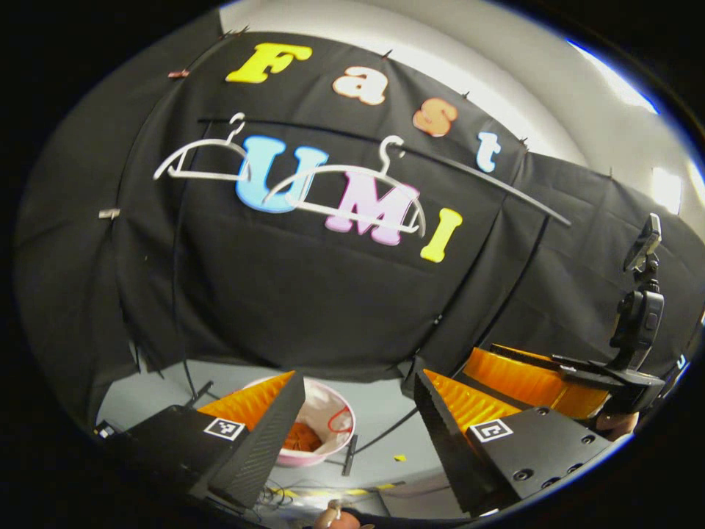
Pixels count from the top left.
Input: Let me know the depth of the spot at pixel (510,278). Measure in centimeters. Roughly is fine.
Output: 104 cm.
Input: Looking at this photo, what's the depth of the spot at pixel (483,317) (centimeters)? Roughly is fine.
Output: 117 cm.
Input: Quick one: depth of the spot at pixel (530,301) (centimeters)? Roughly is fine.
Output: 77 cm.
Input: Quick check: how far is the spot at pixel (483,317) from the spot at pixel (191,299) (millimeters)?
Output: 1562 mm.
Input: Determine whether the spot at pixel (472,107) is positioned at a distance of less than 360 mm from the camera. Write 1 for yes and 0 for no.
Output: 0
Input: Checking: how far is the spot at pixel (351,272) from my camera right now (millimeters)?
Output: 1038 mm.
